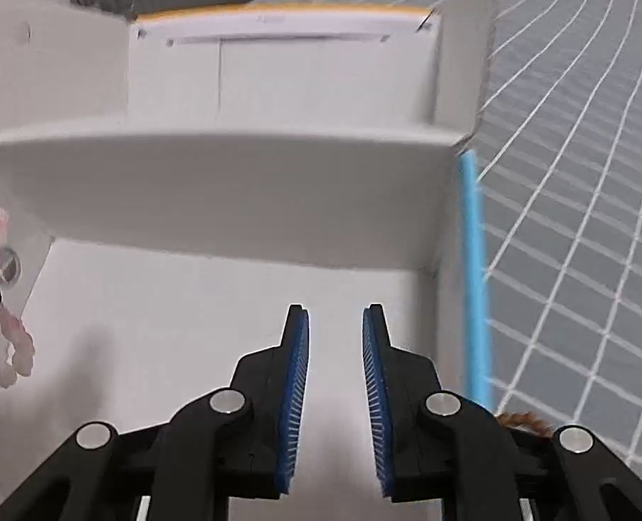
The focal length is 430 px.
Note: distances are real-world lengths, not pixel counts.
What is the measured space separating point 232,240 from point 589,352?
0.259 metres

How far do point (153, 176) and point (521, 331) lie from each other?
257mm

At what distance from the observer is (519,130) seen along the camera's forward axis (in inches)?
15.81

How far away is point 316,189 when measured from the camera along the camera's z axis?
0.781 ft

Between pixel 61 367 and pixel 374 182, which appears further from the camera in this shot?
pixel 61 367

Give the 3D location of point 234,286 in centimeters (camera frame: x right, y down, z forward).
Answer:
(-6.1, 1.9, 30.2)

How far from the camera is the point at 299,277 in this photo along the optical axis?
0.989ft

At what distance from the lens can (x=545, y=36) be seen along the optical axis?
0.537 meters

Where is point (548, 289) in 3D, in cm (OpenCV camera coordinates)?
(16.4, 2.4, 28.5)

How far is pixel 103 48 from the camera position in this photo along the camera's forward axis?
378mm

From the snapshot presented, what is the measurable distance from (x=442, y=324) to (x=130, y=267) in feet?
0.769

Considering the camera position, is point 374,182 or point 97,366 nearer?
point 374,182

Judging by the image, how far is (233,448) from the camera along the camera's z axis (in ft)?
0.235

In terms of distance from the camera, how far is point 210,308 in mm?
295

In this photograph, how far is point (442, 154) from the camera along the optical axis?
20.1 centimetres

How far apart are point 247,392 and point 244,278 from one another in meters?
0.223

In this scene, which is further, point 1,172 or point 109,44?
point 109,44

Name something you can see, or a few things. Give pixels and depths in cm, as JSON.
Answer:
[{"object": "open white cardboard box", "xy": [216, 171], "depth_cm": 23.6}]
